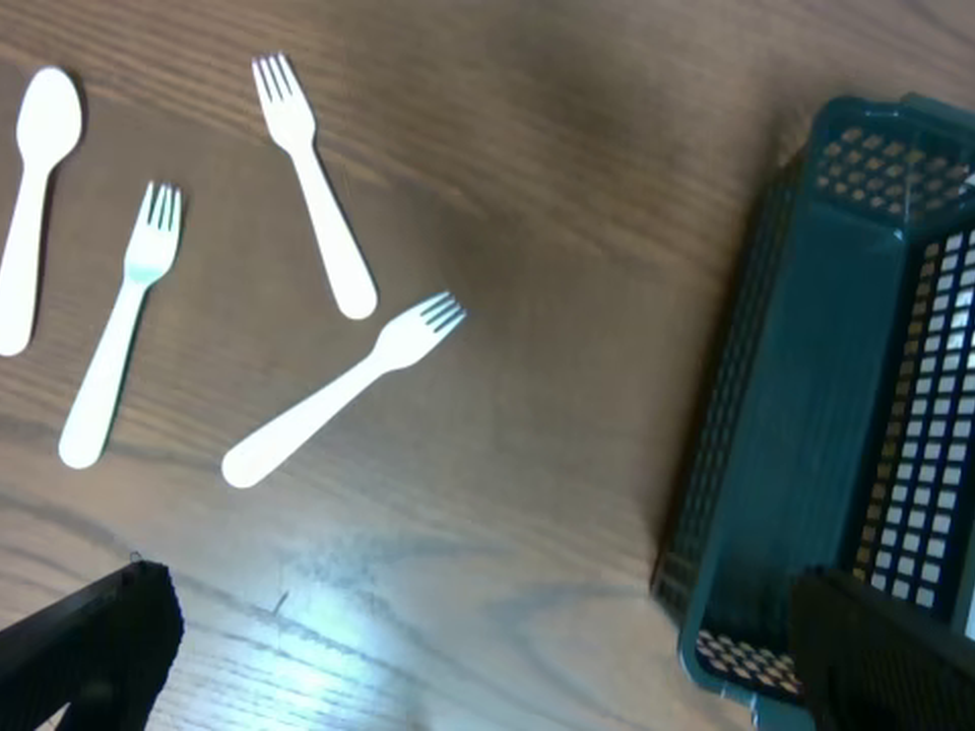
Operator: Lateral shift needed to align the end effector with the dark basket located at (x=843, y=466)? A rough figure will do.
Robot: right by 9in
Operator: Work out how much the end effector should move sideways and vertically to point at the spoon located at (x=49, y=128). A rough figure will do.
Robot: left by 10in and up by 1in
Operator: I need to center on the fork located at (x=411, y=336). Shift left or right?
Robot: left
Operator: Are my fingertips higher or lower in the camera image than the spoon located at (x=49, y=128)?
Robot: lower
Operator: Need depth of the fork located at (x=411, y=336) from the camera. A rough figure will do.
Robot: ~15in
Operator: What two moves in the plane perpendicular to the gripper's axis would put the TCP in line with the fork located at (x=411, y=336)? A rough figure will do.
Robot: left by 1in and down by 3in
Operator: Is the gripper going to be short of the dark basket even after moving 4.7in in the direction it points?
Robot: yes
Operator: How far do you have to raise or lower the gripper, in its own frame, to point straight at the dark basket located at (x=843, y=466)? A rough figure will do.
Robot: down by 6in
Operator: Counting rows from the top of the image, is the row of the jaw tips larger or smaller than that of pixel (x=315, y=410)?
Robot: larger
